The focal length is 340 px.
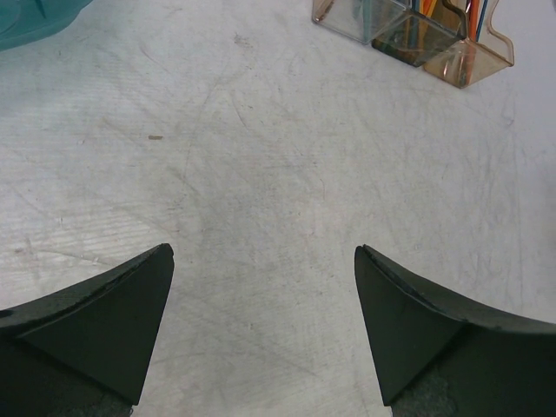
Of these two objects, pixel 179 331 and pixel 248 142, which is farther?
pixel 248 142

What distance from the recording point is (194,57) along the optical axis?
300 millimetres

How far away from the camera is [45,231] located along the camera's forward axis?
0.759ft

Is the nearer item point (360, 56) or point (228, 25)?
point (228, 25)

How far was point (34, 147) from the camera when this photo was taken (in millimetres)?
237

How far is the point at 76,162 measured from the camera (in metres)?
0.247

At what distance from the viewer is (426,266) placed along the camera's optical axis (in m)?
0.368

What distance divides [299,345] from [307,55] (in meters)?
0.284

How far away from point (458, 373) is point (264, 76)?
1.019 ft

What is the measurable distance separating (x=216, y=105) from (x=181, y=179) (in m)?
0.076

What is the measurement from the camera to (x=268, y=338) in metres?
0.283

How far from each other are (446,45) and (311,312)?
325mm

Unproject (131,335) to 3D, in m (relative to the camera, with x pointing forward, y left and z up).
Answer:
(0.107, 0.045, -0.039)

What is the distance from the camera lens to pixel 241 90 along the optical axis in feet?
1.029

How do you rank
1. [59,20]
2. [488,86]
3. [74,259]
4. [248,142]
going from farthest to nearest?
[488,86] → [248,142] → [74,259] → [59,20]

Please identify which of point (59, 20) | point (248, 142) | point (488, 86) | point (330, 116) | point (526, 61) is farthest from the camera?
point (526, 61)

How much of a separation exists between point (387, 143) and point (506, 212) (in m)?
0.203

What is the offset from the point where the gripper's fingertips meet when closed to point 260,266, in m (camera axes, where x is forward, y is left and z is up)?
(0.141, 0.009, -0.029)

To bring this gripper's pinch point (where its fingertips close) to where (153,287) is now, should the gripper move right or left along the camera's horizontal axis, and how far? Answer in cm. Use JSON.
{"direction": "left", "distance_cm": 4.0}

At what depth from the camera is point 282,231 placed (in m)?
0.305

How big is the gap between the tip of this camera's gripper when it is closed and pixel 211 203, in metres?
0.144

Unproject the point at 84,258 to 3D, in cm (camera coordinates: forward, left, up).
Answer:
(23.8, 13.5, -3.2)

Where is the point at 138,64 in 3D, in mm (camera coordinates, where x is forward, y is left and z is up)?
(278, 113, 121)

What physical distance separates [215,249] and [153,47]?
17.8 cm

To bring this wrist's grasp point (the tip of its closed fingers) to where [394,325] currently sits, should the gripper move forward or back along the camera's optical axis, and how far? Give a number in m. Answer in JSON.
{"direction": "back", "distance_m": 0.049}

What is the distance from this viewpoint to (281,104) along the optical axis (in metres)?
0.329

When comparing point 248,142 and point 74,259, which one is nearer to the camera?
point 74,259
